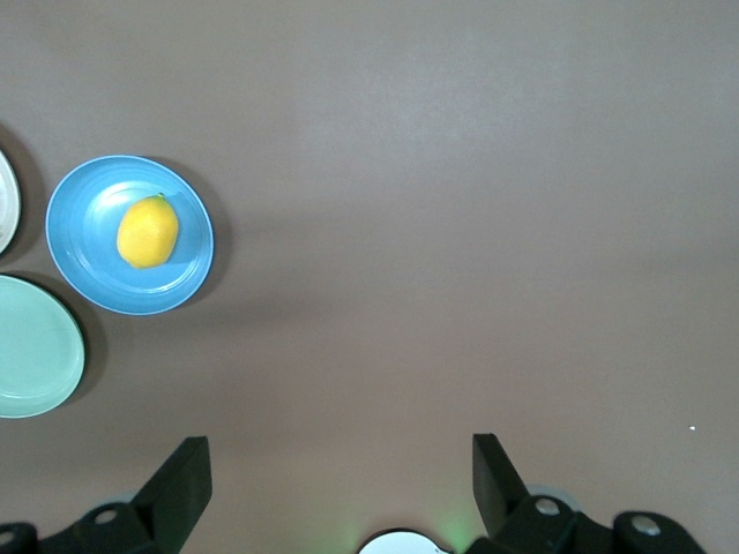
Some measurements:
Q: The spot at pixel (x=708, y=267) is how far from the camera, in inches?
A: 24.4
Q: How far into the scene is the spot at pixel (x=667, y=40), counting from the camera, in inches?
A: 21.3
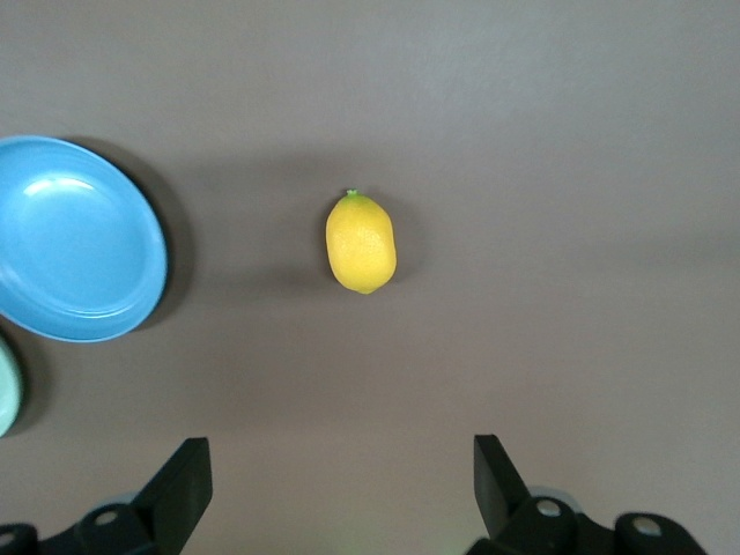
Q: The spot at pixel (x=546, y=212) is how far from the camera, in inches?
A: 16.3
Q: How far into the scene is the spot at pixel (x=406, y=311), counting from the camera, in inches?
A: 17.8
